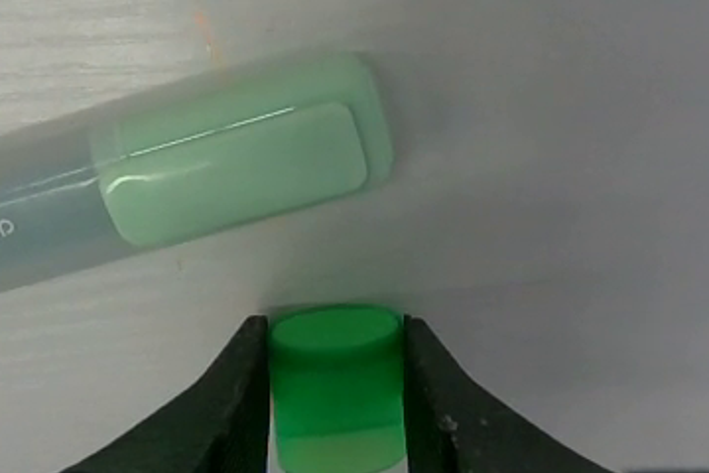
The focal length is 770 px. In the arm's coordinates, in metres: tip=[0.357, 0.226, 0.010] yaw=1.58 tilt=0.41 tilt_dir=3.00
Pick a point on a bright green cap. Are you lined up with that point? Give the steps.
Bright green cap: pixel (337, 371)
Going straight down, the gripper lands at: (335, 342)
Offset right in the image ~ 0.000 m
Offset up in the image ~ 0.003 m
Image right, in the arm's axes = (cos(yaw), sin(yaw)) = (cos(1.58), sin(1.58)) = (-0.009, 1.000)
Image up, in the arm's axes = (-sin(yaw), cos(yaw)) = (-1.000, -0.009)
Move = offset right * image right + offset up * image up = 0.000 * (-0.009, 1.000) + 0.003 * (-1.000, -0.009) = (-0.003, 0.000) m
Target = tip + move = (0.357, 0.226) + (-0.003, 0.000) = (0.354, 0.226) m
Distance to move = sqrt((-0.003)**2 + 0.000**2) = 0.003 m
Lined up (within 0.02 m)? 0.003 < 0.02, so yes
